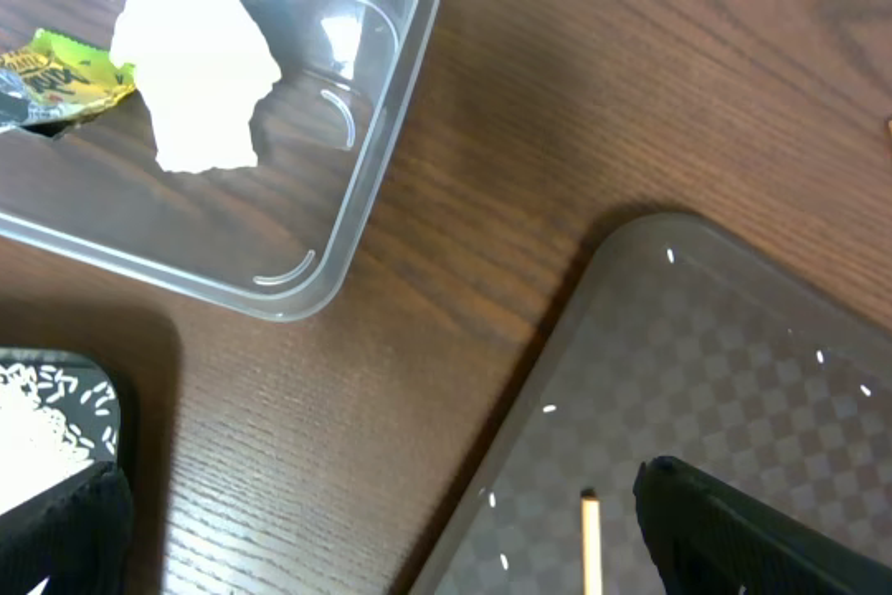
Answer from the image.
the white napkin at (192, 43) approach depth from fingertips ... 6.8 inches.
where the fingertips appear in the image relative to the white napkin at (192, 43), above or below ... Below.
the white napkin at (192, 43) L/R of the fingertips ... Left.
